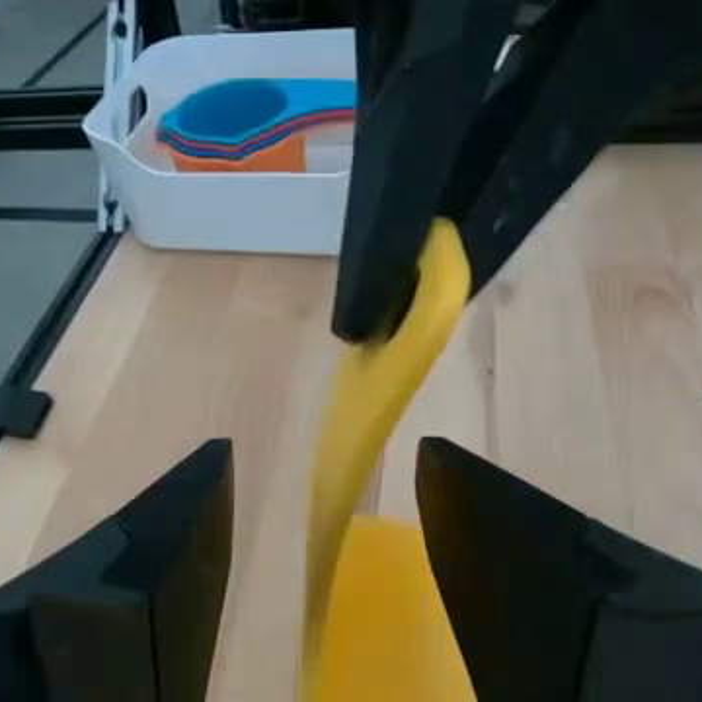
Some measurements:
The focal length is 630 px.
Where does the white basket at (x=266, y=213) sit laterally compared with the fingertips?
Left 0.010 m.
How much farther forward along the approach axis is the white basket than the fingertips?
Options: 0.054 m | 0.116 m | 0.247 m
0.247 m
